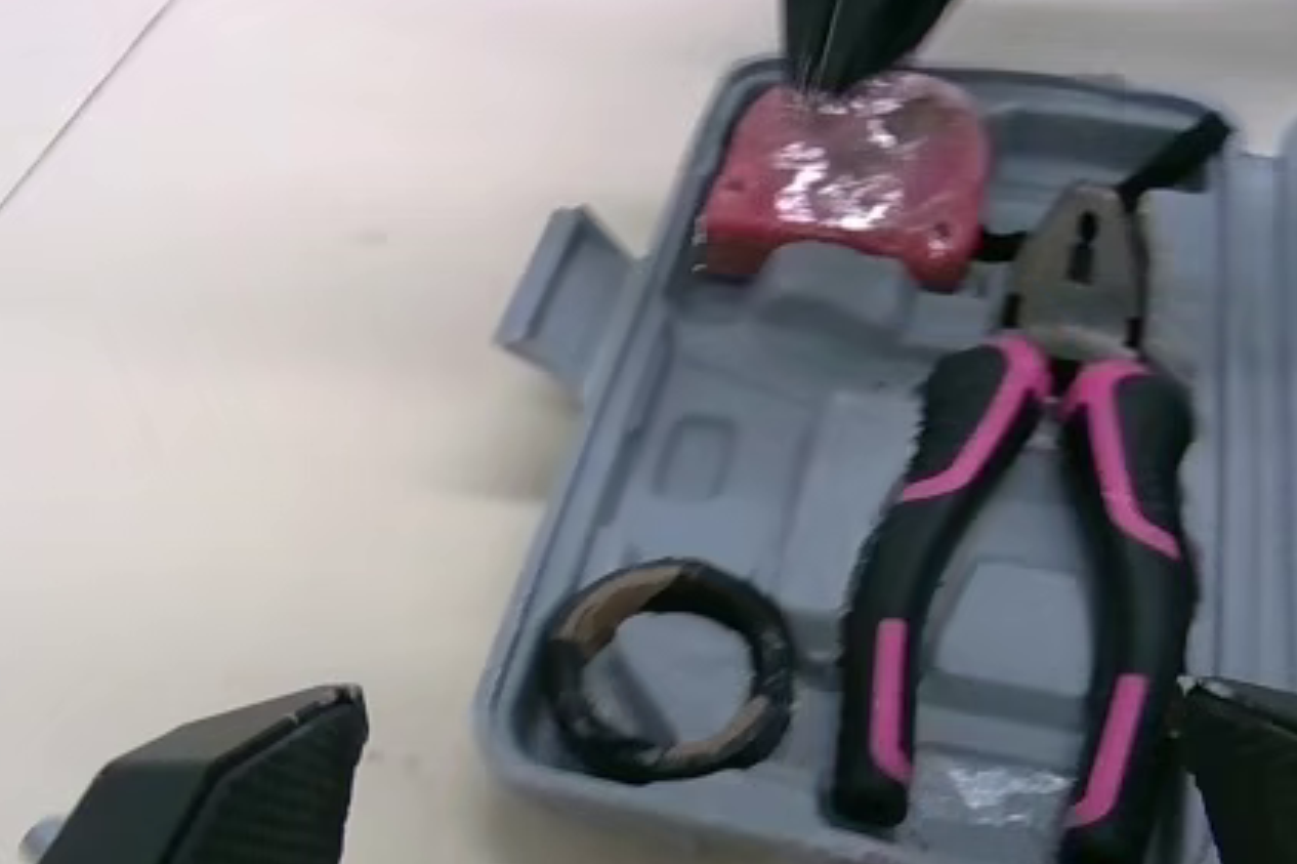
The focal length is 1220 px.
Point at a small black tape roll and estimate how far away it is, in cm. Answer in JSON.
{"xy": [671, 585], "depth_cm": 22.0}
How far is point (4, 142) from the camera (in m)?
0.365
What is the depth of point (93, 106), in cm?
36.9
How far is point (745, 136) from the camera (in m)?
0.282
